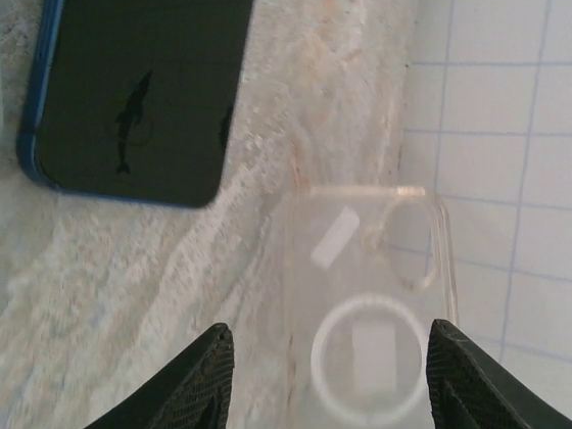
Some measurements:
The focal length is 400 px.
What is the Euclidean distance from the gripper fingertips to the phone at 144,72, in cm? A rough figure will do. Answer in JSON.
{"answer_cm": 10}
